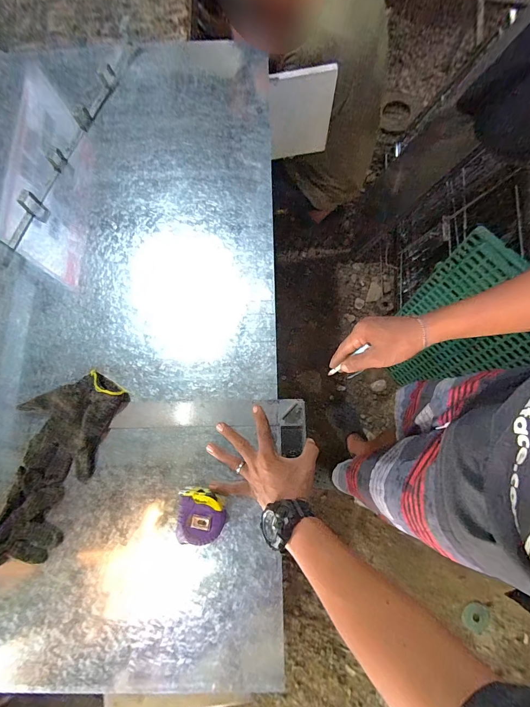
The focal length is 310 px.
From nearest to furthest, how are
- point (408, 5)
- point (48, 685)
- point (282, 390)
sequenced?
point (48, 685)
point (282, 390)
point (408, 5)

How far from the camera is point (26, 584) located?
17.63 inches

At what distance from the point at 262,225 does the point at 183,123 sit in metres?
0.288

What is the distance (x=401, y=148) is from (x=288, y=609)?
1.997 metres

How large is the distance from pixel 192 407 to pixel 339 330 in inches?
38.82

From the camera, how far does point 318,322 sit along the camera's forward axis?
1.390 metres

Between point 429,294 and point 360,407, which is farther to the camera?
point 360,407

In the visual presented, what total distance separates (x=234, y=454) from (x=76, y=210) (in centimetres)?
56.1

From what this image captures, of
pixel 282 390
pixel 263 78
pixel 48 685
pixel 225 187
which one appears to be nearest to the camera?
pixel 48 685

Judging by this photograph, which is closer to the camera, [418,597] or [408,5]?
[418,597]

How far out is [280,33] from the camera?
1.040m

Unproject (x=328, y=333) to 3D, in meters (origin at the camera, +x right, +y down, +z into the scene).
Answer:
(0.275, -0.079, 1.374)

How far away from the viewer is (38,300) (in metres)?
0.576

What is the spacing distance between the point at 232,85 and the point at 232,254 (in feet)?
1.263

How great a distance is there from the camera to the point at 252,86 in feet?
2.284

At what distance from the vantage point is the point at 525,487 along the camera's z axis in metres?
0.290

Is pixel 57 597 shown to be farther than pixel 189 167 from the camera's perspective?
No

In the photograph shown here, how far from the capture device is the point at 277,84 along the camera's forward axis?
2.653 feet

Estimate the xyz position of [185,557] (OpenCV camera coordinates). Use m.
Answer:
(-0.123, 0.315, 0.453)

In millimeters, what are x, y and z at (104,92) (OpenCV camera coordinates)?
(-337, -541, 696)

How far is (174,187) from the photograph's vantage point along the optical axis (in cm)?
63.6

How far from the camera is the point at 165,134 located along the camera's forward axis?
66.8 centimetres

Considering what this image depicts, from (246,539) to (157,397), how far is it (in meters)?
0.270
